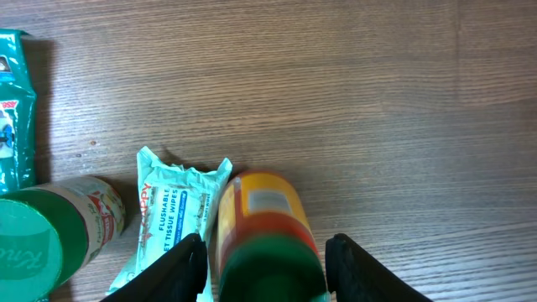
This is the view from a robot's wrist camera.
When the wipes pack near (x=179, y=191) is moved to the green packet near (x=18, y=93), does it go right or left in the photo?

left

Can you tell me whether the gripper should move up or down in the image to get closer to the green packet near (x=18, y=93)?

up

